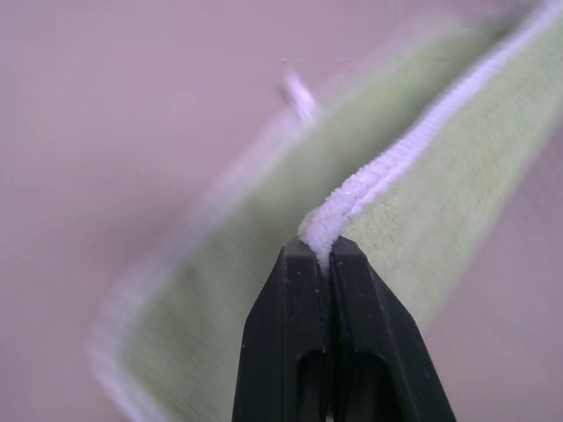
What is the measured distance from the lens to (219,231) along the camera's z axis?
166 mm

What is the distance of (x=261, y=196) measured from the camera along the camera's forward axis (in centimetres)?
18.2

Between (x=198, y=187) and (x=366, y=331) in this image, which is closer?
(x=366, y=331)

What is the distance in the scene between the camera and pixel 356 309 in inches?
2.54

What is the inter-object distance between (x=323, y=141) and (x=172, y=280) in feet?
0.39

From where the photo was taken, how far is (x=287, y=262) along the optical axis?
77mm

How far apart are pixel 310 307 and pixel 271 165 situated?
137 mm

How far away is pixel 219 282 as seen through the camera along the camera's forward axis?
0.15m

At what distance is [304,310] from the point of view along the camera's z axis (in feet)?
0.21

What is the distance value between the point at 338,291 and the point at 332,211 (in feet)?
0.10

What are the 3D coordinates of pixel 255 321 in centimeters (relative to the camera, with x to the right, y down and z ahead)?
(-0.5, 2.0, 6.5)

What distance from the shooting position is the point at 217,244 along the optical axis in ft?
0.53

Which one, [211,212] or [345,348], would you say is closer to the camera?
[345,348]

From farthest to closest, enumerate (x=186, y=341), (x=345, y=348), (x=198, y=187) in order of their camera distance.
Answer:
(x=198, y=187) → (x=186, y=341) → (x=345, y=348)

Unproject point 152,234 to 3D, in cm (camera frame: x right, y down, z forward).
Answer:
(-5.8, 1.0, 15.6)

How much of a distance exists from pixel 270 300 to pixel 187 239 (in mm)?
100

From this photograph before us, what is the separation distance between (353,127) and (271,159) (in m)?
0.06

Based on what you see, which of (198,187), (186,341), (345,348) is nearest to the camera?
(345,348)

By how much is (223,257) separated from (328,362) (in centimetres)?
10.1

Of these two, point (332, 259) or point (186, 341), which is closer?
point (332, 259)

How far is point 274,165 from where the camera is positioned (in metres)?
0.20

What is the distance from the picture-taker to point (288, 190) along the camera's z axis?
0.18 meters

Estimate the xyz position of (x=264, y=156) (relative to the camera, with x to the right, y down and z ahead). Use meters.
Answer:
(-0.010, -0.032, 0.197)
